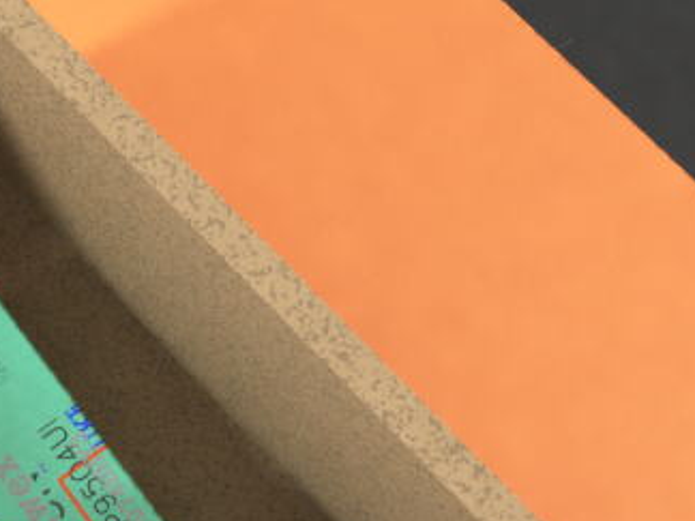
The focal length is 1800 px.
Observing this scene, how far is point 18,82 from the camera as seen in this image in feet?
1.47

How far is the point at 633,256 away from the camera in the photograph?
0.59 metres

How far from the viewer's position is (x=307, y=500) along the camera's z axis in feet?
1.84

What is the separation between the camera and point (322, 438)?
18.51 inches

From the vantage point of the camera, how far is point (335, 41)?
607 mm

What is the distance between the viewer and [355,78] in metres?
0.60
